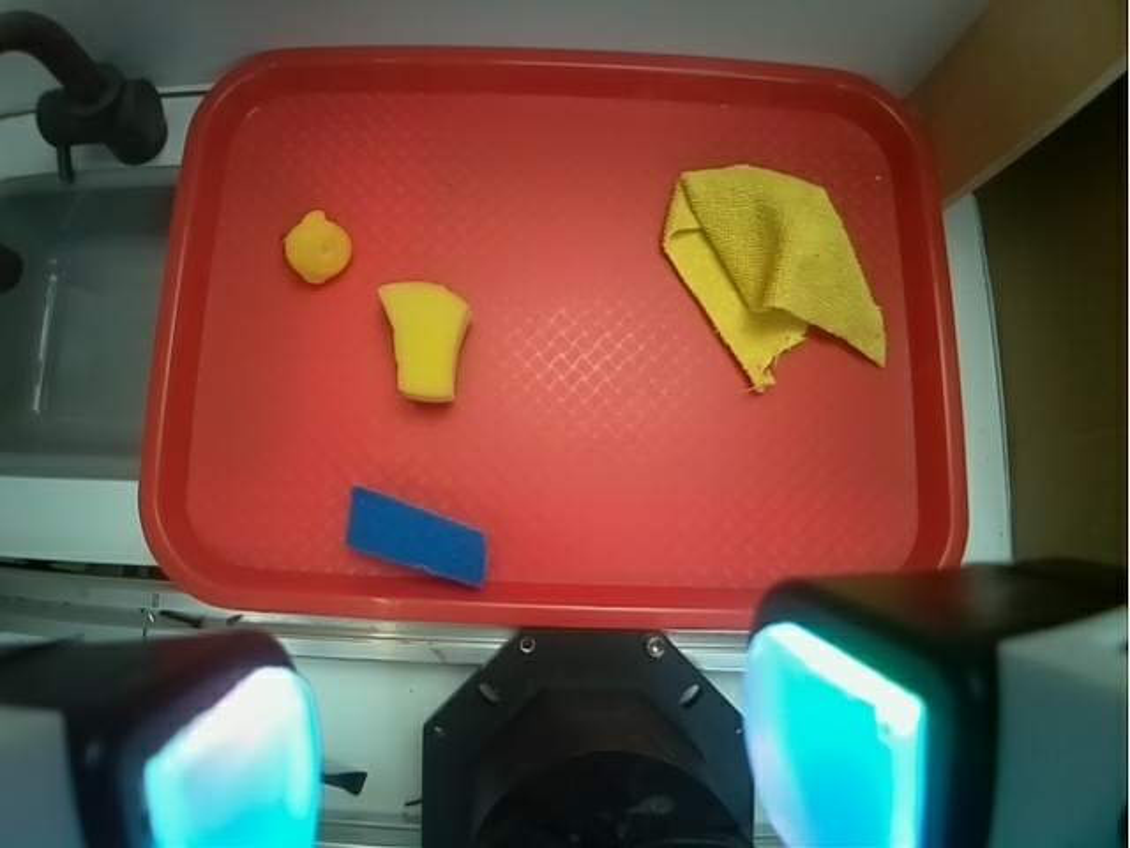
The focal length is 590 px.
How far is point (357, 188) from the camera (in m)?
0.31
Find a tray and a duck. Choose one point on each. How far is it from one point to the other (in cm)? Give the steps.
Tray: at (565, 582), depth ≈ 29.3 cm
Duck: at (320, 246), depth ≈ 29.8 cm
Difference in the image plane ≈ 21.3 cm
Depth difference = 29.8 − 29.3 = 0.5 cm
Distance = √(difference in the image plane² + depth difference²) = √(21.3² + 0.5²) = 21.3 cm
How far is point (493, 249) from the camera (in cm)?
31.1
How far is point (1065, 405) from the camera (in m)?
0.28
